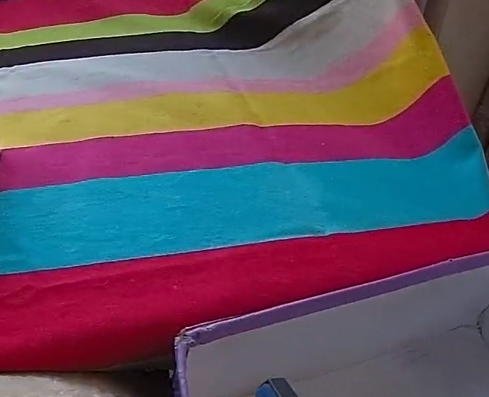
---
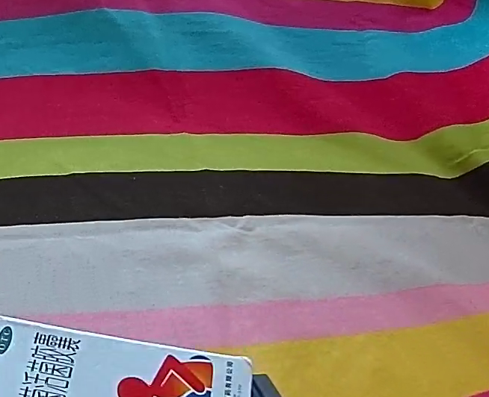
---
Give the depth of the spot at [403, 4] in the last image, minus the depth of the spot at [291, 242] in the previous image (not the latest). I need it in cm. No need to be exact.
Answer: 20 centimetres
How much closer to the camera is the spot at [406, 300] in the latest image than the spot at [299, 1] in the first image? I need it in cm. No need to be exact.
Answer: 18 centimetres
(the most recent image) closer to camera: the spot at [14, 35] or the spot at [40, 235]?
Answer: the spot at [40, 235]
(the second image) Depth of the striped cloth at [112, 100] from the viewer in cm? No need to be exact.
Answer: 32 centimetres
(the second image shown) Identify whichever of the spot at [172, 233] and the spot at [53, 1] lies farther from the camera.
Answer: the spot at [53, 1]
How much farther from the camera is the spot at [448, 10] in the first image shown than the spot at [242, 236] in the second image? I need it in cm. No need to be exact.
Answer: 39 centimetres
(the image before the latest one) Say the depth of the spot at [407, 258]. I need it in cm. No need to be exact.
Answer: 27 centimetres
